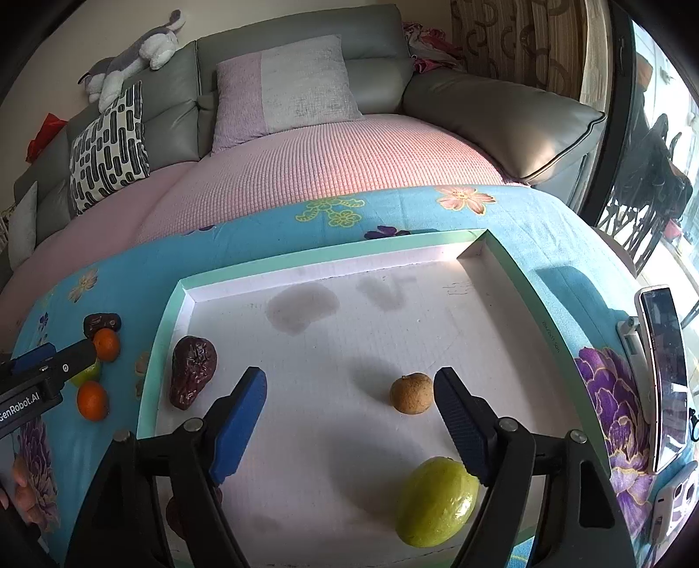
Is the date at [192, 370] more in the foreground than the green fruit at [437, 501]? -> nope
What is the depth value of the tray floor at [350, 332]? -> 19.8 centimetres
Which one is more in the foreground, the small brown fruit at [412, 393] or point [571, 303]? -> the small brown fruit at [412, 393]
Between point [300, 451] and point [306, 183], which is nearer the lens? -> point [300, 451]
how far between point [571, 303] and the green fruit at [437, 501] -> 21.3 centimetres
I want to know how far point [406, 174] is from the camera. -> 37.6 centimetres
